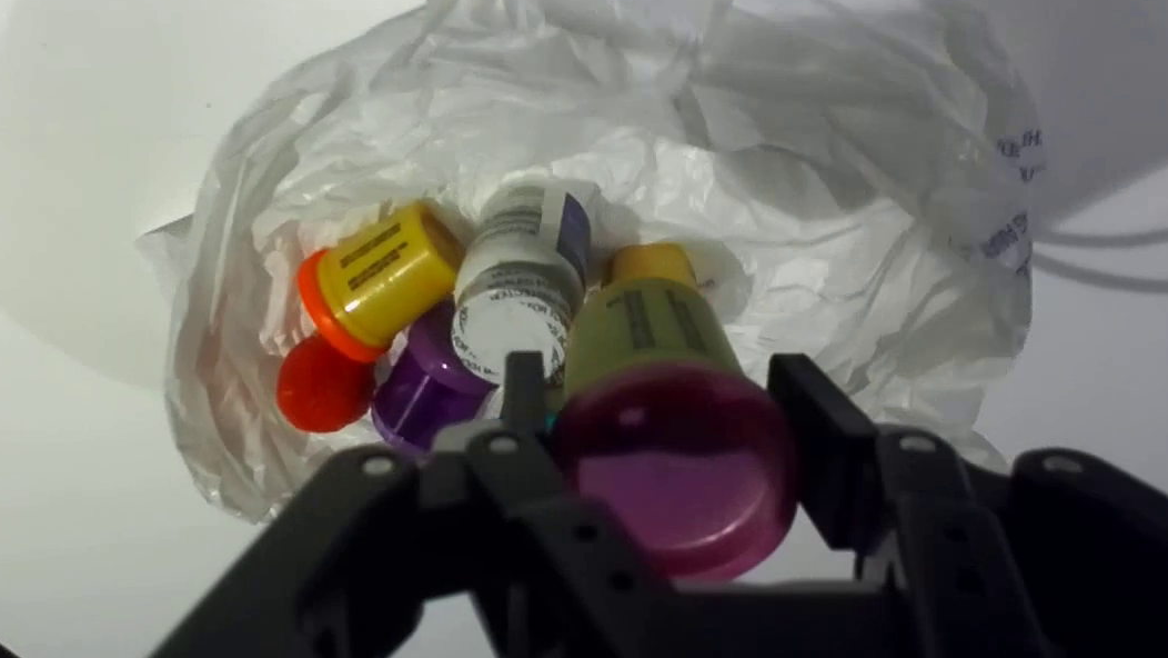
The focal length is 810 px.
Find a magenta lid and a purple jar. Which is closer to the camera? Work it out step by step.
Magenta lid: at (673, 448), depth ≈ 14.7 cm
Purple jar: at (432, 392), depth ≈ 34.9 cm
Depths: 14.7 < 34.9
Closer to the camera: magenta lid
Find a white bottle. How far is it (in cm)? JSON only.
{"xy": [521, 283], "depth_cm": 26.6}
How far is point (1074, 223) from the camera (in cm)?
31.7
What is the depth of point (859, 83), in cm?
25.4
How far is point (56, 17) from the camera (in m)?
0.318
